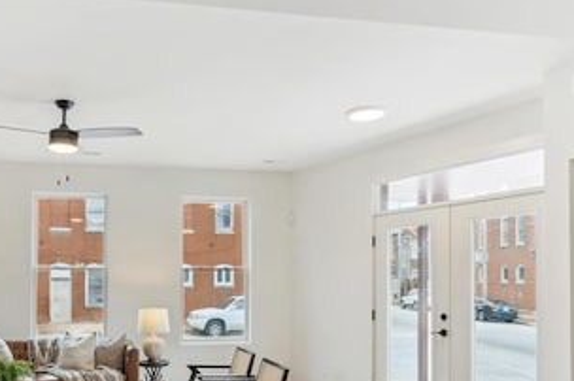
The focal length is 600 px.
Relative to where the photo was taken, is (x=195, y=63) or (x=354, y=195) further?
(x=354, y=195)

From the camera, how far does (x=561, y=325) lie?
13.2ft

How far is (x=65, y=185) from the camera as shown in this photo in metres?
6.93

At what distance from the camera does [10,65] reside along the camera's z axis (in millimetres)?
3711

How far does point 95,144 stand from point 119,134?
169cm

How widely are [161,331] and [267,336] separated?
6.10 feet

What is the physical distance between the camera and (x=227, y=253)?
25.1ft

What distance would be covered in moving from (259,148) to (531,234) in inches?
108

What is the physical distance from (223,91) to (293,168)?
129 inches

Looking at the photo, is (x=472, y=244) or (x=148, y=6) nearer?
(x=148, y=6)

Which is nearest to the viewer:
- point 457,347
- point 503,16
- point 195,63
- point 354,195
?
point 503,16

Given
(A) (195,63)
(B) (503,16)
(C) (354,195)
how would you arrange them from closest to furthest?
1. (B) (503,16)
2. (A) (195,63)
3. (C) (354,195)

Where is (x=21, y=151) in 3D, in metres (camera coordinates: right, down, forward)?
(-2.89, -0.43, 6.24)

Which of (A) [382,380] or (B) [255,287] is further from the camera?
(B) [255,287]

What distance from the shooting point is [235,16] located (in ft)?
10.8

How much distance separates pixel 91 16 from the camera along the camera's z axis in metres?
3.16

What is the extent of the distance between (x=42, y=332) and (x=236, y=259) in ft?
8.57

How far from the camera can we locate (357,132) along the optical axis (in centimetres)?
591

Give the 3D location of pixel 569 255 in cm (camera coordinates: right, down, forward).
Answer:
(172, 43, 403)

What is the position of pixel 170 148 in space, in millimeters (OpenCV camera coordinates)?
(-1249, -443, 6348)

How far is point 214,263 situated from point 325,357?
1818 millimetres

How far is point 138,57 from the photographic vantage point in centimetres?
377

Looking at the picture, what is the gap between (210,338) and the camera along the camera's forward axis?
7.38m
